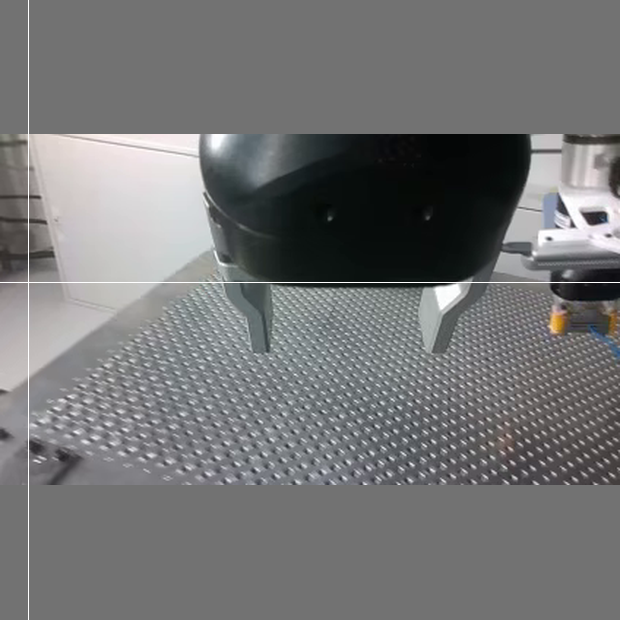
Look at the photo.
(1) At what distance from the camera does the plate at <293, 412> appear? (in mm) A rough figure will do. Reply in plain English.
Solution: 492 mm, roughly.
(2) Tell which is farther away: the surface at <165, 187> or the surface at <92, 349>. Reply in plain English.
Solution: The surface at <165, 187> is deeper.
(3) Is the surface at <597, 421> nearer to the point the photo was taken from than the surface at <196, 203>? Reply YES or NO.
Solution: YES
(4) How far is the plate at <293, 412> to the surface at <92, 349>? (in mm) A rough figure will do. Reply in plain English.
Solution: Estimated: 265 mm.
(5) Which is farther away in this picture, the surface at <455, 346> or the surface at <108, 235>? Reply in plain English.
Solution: The more distant is the surface at <108, 235>.
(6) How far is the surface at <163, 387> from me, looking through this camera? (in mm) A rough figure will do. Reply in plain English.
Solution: 503 mm, roughly.
